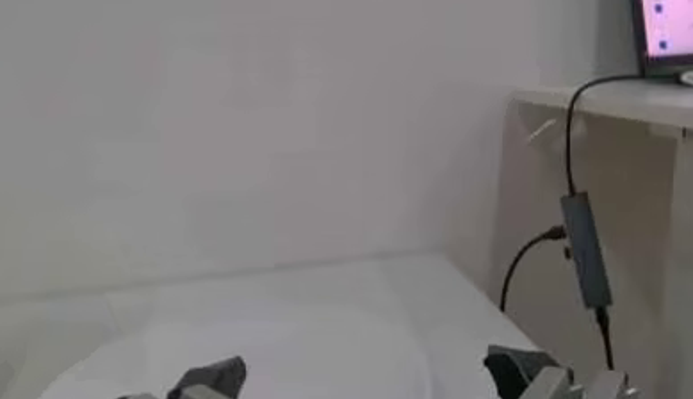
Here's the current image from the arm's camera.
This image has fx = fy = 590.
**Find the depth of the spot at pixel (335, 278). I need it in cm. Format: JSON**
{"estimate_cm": 74}

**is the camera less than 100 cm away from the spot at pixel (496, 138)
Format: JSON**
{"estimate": true}

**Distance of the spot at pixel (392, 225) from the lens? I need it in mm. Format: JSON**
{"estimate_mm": 798}

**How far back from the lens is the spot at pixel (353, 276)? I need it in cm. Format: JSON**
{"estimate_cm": 74}

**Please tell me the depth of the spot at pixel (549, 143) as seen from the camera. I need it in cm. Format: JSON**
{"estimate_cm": 79}

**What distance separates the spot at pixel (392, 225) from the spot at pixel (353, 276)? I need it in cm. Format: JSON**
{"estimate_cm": 10}

